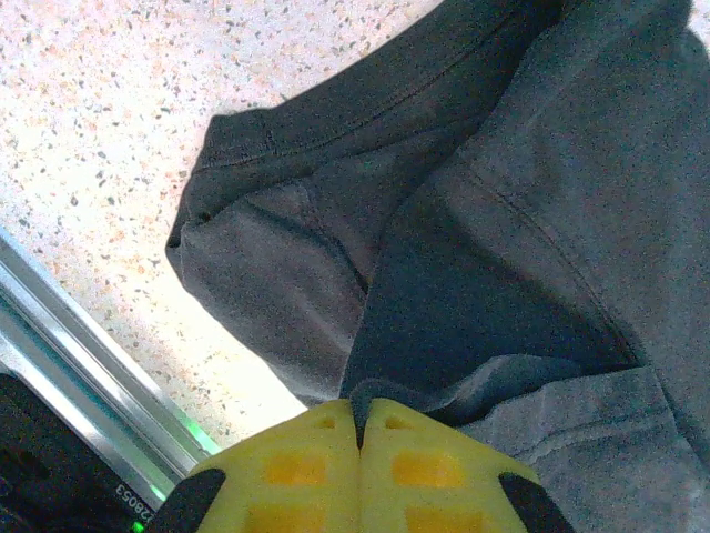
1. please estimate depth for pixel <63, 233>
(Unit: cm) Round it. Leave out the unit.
19
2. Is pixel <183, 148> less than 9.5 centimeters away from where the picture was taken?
no
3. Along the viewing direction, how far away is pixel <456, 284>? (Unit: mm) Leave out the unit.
164
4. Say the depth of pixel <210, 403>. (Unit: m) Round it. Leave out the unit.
0.20
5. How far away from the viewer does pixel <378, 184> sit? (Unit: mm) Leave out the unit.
182
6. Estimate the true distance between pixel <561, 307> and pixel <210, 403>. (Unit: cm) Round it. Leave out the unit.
16
